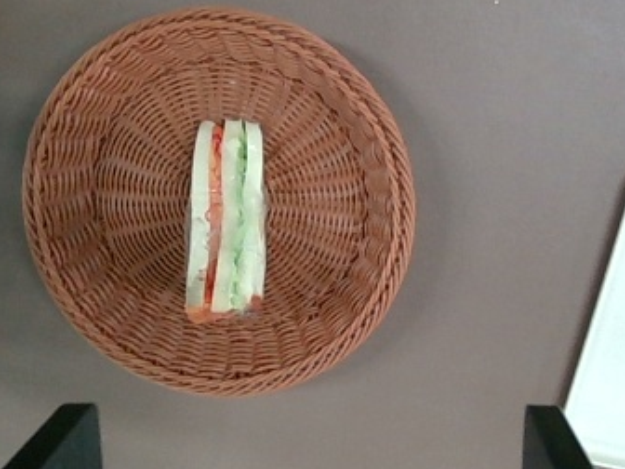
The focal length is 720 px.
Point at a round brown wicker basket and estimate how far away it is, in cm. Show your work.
Pixel: (99, 196)
Endpoints: (23, 202), (413, 202)
Apparent size = 413 - 23 = 390 px
True size ≈ 29.2 cm
Depth = focal length × true size / apparent size = 720 × 29.2 / 390 = 53.9 cm
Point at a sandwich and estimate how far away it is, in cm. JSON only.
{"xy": [227, 218], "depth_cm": 50.4}
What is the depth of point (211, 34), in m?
0.52
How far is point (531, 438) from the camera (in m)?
0.14
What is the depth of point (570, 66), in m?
0.56
